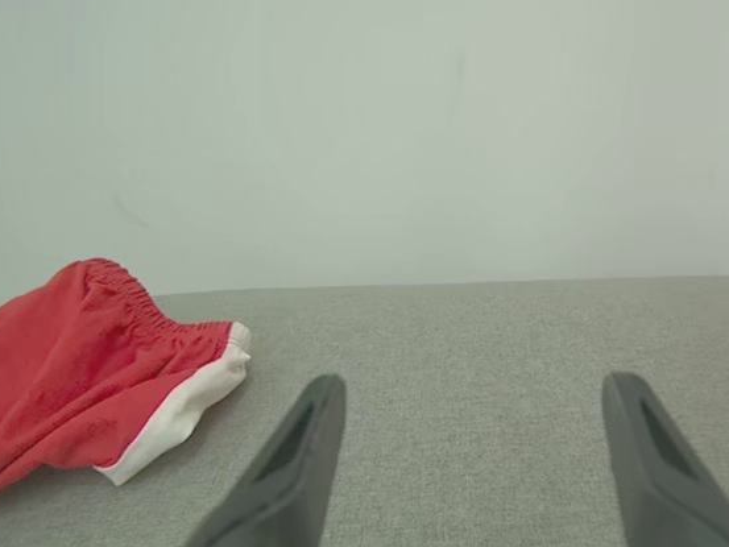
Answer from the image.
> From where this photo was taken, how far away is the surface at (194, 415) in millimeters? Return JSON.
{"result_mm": 301}
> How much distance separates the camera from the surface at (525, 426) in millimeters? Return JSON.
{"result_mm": 294}
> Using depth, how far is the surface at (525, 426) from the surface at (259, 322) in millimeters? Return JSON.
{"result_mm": 215}
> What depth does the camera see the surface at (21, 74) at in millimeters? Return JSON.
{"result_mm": 658}
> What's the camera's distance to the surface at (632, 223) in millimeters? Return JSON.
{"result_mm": 622}
